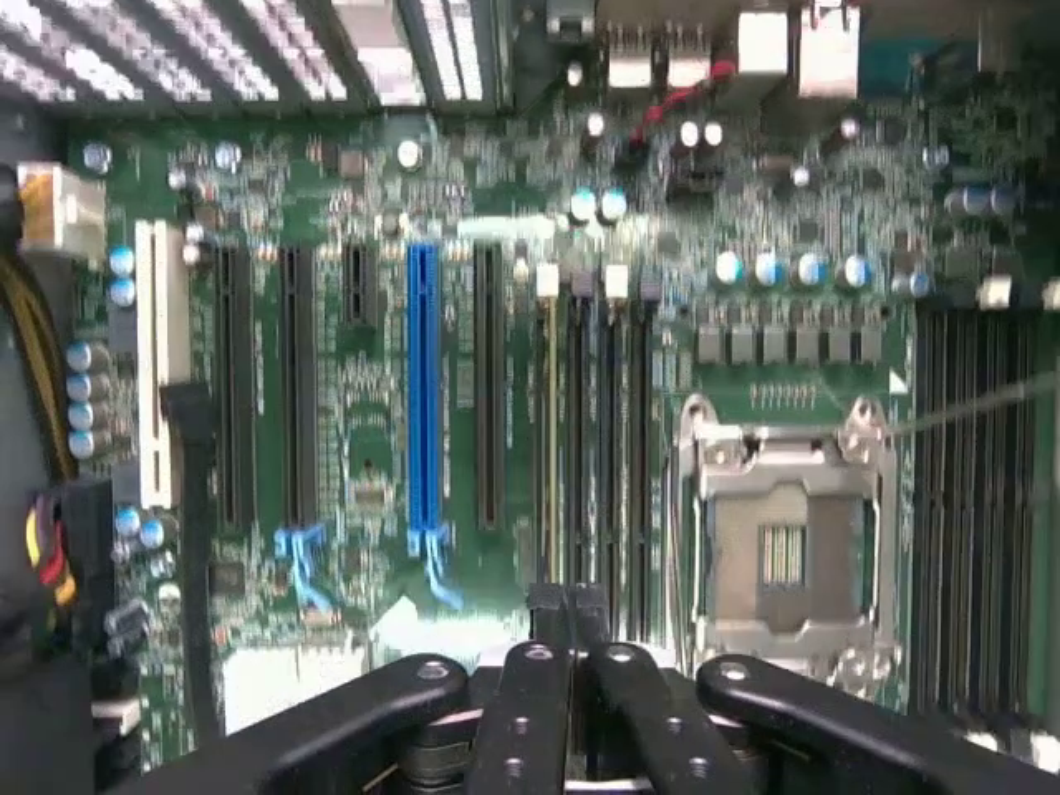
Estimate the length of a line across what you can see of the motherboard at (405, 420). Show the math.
True size ≈ 27.2 cm
Edge pixels: (71, 447), (915, 380)
Size in the image = sqrt((915 - 71)^2 + (447 - 380)^2) = 847 px
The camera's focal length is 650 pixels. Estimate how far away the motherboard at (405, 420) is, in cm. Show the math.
Distance = focal length * true size / size in the image = 650 * 27.2 / 847 = 20.9 cm
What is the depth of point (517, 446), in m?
0.212
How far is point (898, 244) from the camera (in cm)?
21.1
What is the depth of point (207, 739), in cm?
21.2
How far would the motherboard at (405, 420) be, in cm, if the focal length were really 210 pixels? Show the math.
Distance = focal length * true size / size in the image = 210 * 27.2 / 847 = 6.7 cm
